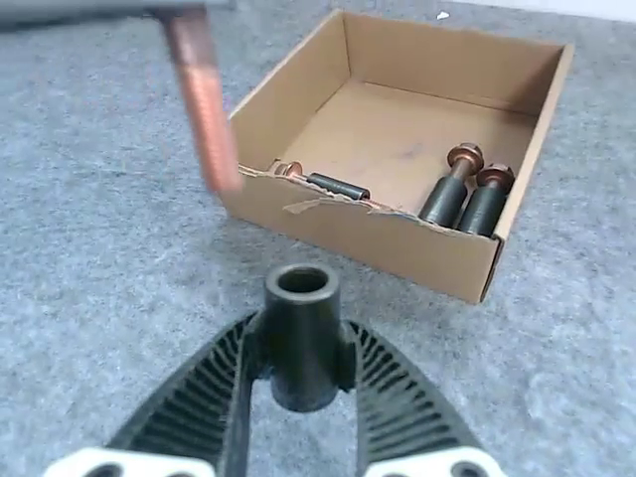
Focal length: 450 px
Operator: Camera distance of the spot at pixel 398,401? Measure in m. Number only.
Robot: 0.092
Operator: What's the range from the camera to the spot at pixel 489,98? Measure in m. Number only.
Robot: 0.299
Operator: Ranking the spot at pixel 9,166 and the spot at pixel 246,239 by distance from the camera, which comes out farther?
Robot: spot at pixel 9,166
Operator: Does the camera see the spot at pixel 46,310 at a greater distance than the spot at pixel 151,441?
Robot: yes
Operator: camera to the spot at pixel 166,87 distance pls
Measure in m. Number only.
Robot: 0.368
